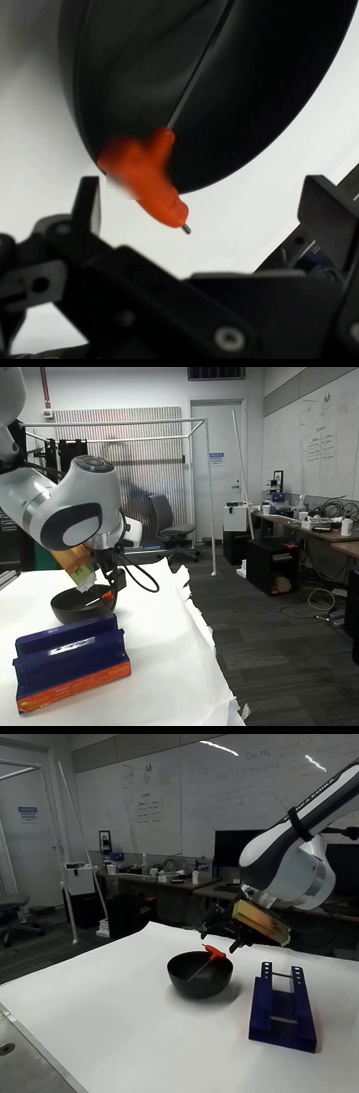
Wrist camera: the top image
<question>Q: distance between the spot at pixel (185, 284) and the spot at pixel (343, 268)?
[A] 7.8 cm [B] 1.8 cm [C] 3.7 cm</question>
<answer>A</answer>
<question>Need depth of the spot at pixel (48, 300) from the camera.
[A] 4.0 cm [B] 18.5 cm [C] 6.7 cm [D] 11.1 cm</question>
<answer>D</answer>
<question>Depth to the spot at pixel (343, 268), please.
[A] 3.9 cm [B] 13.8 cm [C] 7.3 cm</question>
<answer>B</answer>
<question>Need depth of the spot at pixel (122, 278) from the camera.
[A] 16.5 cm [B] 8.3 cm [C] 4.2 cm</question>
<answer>B</answer>
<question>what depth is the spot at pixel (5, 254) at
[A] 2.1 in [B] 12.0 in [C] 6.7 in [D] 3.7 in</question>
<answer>D</answer>
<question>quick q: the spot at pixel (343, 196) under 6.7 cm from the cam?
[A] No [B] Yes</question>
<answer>A</answer>
